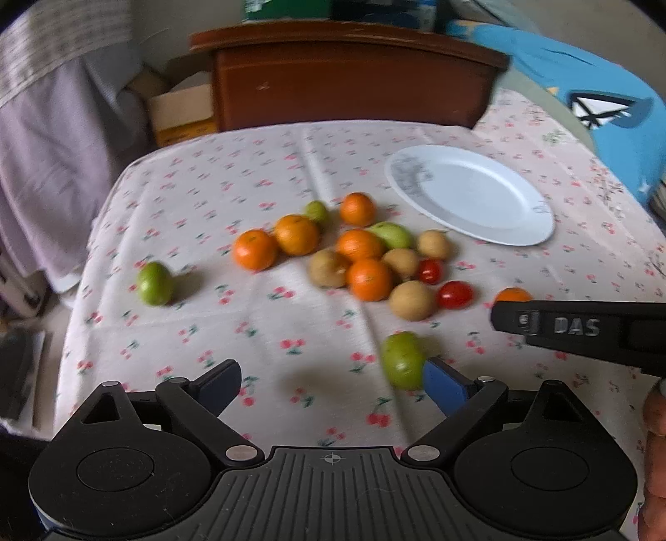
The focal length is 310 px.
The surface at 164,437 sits 6.0 cm from the camera.
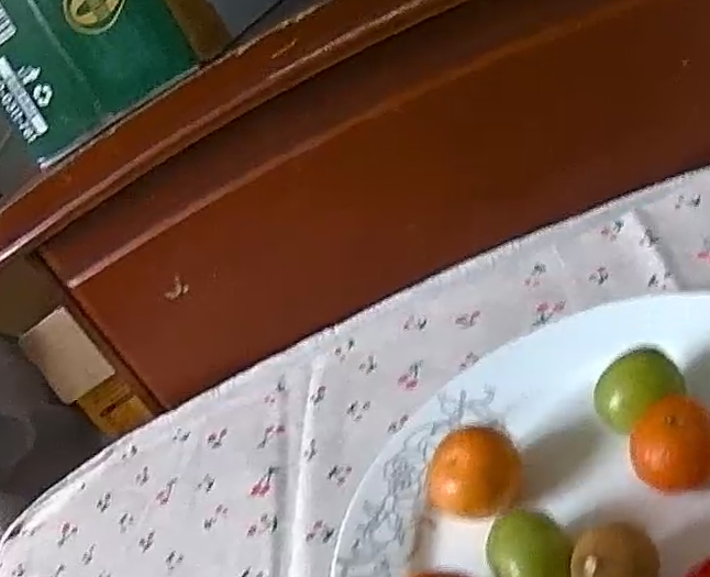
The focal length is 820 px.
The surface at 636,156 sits 41.0 cm from the camera.
